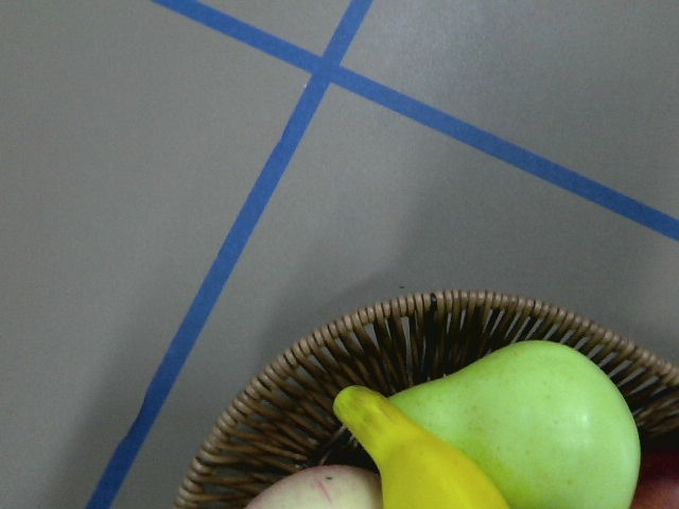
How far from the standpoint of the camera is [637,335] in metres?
0.234

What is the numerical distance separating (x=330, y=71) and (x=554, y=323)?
158mm

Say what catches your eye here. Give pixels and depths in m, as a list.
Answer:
- green pear (530, 425): 0.156 m

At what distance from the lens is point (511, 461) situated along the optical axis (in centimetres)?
15.6

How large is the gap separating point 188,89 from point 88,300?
114 mm

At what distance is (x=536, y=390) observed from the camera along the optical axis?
6.31 inches

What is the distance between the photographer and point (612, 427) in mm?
158

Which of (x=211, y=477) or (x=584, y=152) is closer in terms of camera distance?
(x=211, y=477)

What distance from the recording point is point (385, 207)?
0.239m

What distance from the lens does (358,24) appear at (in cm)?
24.9

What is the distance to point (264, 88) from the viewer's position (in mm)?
245

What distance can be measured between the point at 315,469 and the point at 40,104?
217 millimetres

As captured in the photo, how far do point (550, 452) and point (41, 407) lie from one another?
0.717ft

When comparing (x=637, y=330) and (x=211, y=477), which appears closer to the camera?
(x=211, y=477)

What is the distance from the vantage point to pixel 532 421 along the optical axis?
0.156 meters

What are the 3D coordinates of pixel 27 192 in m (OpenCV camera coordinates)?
(-0.153, -0.029, 0.238)

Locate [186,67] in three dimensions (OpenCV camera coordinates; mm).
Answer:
(-77, -93, 246)

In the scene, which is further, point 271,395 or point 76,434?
point 76,434
